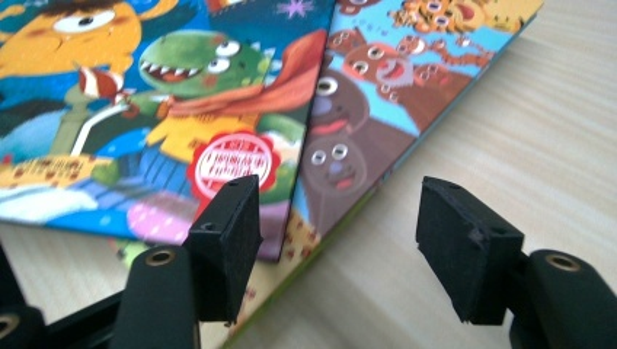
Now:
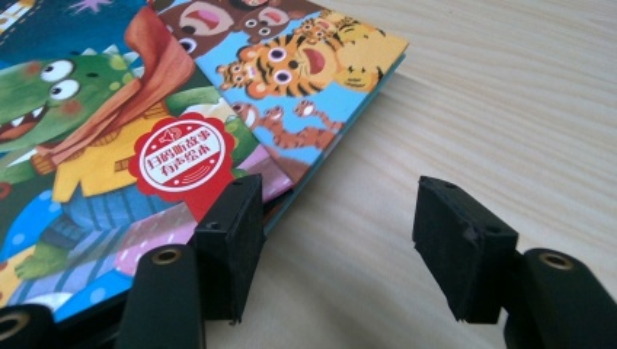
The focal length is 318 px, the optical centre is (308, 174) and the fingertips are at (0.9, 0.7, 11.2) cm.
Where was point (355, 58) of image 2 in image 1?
[499, 11]
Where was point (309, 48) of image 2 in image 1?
[459, 4]
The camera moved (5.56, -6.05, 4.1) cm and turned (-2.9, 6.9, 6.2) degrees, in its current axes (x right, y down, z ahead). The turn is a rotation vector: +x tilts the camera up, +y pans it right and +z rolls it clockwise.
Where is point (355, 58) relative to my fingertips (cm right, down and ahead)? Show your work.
Match in image 1: (499, 11)
Lens distortion: small
With the camera's turn undone = (499, 11) rotated by (2.9, -6.9, -6.2) degrees = (436, -17)
Shift in x = 436 − 355 = 81 px
Pixels from centre = 436 − 308 = 128 px
Depth = (focal length × move right − pixels from centre × move ahead) / shift = (318 × 5.56 − 128 × 4.1) / 81 = (1768.08 − 524.8) / 81 = 1243.28 / 81 = 15.3 cm
Right of the camera = (x − centre x) × depth / focal length = (355 − 308) × 15.3 / 318 = 2.3 cm
Down from the camera = (y − centre y) × depth / focal length = (58 − 174) × 15.3 / 318 = -5.6 cm
Offset = (right, down, depth) − fingertips = (2.3, -5.6, 15.3) − (0.9, 0.7, 11.2) = (1.4, -6.3, 4.1) cm
Between the fingers? no
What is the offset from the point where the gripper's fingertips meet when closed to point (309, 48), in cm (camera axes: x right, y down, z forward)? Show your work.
Match in image 1: (459, 4)
Lens distortion: small
With the camera's turn undone = (459, 4) rotated by (2.9, -6.9, -6.2) degrees = (399, -22)
Shift in x = 399 − 309 = 90 px
Pixels from centre = 399 − 308 = 91 px
Depth = (focal length × move right − pixels from centre × move ahead) / shift = (318 × 5.56 − 91 × 4.1) / 90 = (1768.08 − 373.1) / 90 = 1394.98 / 90 = 15.5 cm
Right of the camera = (x − centre x) × depth / focal length = (309 − 308) × 15.5 / 318 = 0.0 cm
Down from the camera = (y − centre y) × depth / focal length = (48 − 174) × 15.5 / 318 = -6.1 cm
Offset = (right, down, depth) − fingertips = (0.0, -6.1, 15.5) − (0.9, 0.7, 11.2) = (-0.9, -6.8, 4.3) cm
Between the fingers? no
